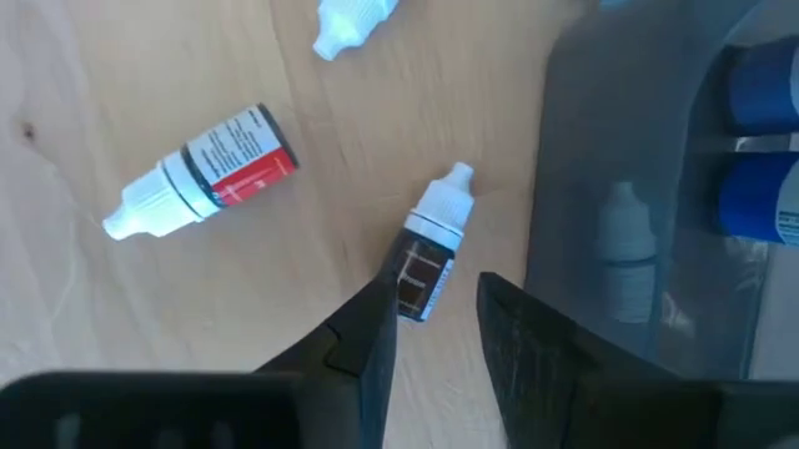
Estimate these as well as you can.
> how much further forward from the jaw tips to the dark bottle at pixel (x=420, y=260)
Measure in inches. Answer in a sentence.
Along the tool axis, the dark bottle at pixel (x=420, y=260) sits beyond the tool tip by 0.4 inches.
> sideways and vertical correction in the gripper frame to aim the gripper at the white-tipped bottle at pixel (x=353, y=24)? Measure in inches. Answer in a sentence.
Aligning the claw with the white-tipped bottle at pixel (x=353, y=24) in gripper coordinates takes 0.9 inches left and 2.6 inches up.
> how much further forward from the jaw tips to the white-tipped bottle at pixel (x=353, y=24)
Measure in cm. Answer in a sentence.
In the gripper's forward direction, the gap from the tips to the white-tipped bottle at pixel (x=353, y=24) measures 2.1 centimetres.
